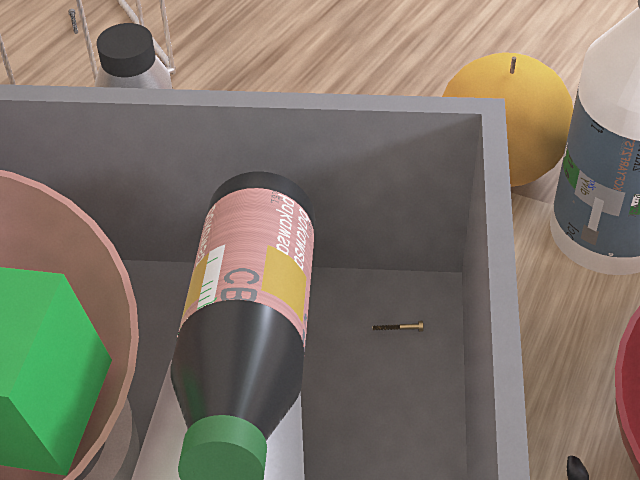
In terms of depth, which comes first from the camera: the surface at column 182, row 1 or the bolt at pixel column 400, row 326? -> bolt at pixel column 400, row 326
What's the additional depth of the surface at column 365, row 79 compared with the bottle at pixel column 243, row 325 (millimeters)? Digits only. -> 300
Which is closer: the surface at column 51, row 380, the surface at column 479, row 200? -> surface at column 51, row 380
